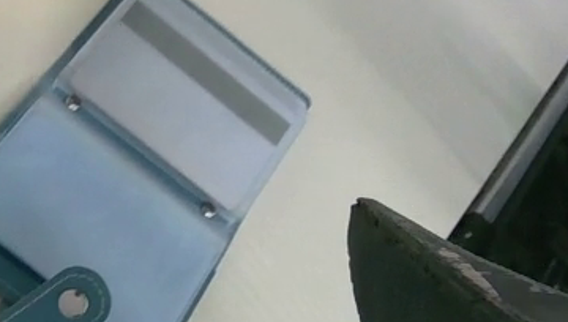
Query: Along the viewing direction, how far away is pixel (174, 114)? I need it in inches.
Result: 10.8 inches
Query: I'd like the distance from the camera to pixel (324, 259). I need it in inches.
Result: 12.3 inches
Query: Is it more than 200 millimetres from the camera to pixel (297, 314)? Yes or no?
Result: yes
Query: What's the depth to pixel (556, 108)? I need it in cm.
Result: 43.9 centimetres
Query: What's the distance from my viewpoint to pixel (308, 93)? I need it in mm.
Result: 341 millimetres
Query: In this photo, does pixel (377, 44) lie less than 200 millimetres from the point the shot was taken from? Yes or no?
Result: no
